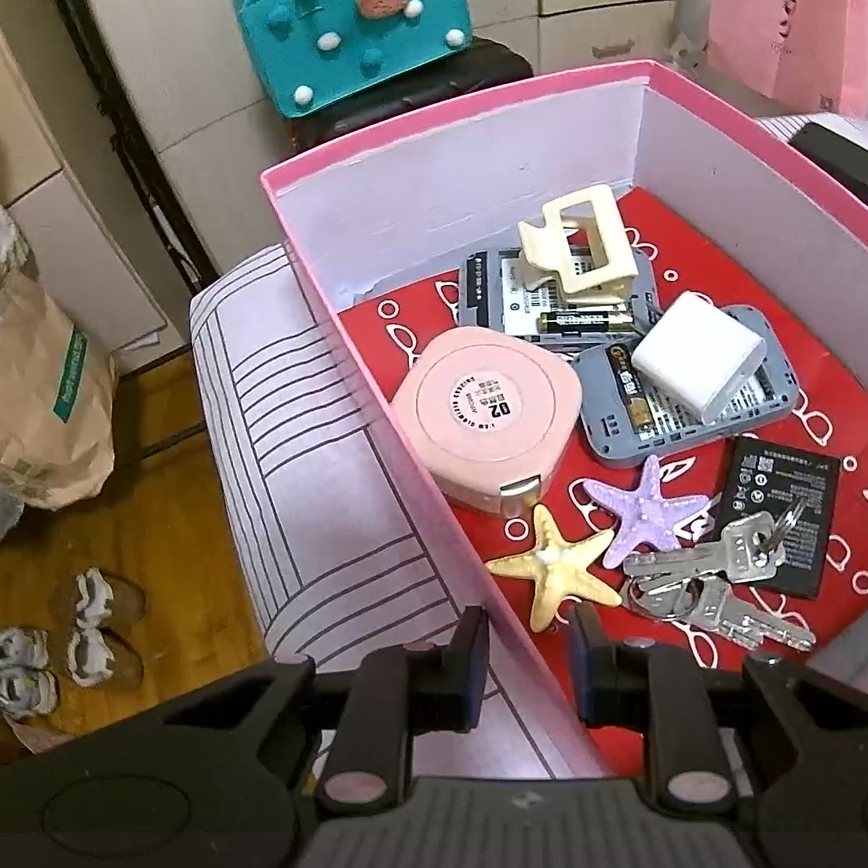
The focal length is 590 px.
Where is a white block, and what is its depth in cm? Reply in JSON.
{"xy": [701, 356], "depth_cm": 23.4}
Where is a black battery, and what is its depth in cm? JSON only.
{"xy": [766, 476], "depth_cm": 23.2}
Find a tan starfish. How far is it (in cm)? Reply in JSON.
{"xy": [556, 565], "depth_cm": 22.5}
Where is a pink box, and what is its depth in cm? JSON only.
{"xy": [399, 197], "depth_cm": 25.0}
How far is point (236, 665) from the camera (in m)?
0.862
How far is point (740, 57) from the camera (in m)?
0.801
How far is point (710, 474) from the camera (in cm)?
24.6
